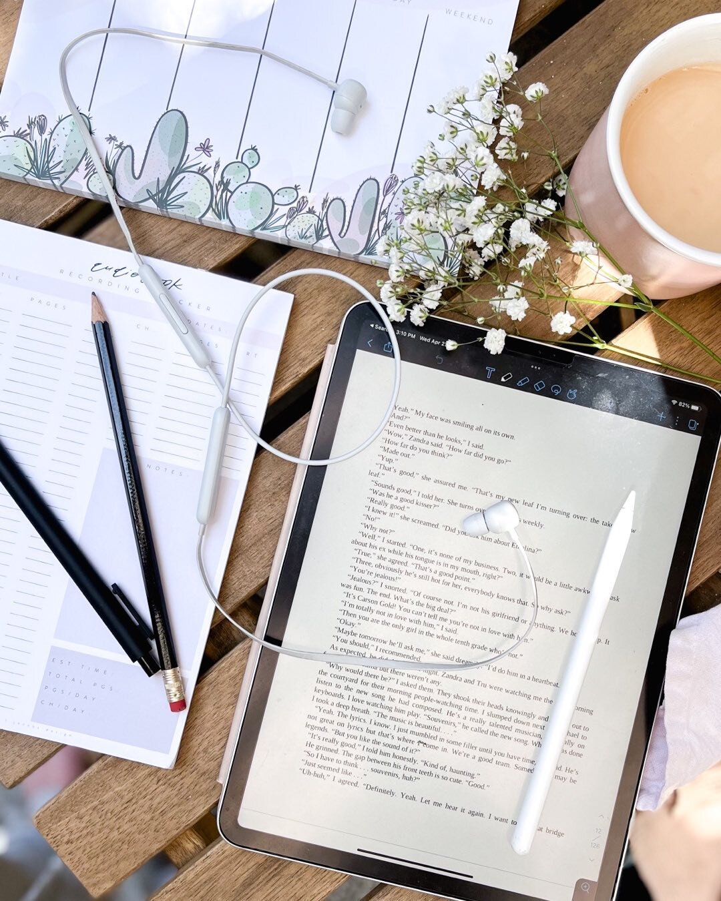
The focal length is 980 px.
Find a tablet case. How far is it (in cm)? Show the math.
Location: (280, 556)
Edges: (221, 780), (334, 344)
Apparent size = sqrt((334 - 221)^2 + (780 - 344)^2) = 450 px
Physical size ≈ 20.2 cm
Distance = focal length * physical size / apparent size = 980 * 20.2 / 450 = 44.0 cm
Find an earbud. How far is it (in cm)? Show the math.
Location: (492, 519)
Edges: (463, 527), (517, 512)
Apparent size = sqrt((517 - 463)^2 + (527 - 512)^2) = 56 px
Physical size ≈ 2.4 cm
Distance = focal length * physical size / apparent size = 980 * 2.4 / 56 = 42.0 cm
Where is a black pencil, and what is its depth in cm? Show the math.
Location: (139, 506)
Edges: (95, 297), (178, 712)
Apparent size = sqrt((178 - 95)^2 + (712 - 297)^2) = 423 px
Physical size ≈ 18.9 cm
Distance = focal length * physical size / apparent size = 980 * 18.9 / 423 = 43.8 cm
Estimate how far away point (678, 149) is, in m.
0.387
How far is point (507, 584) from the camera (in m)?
0.438
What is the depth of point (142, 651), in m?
0.439
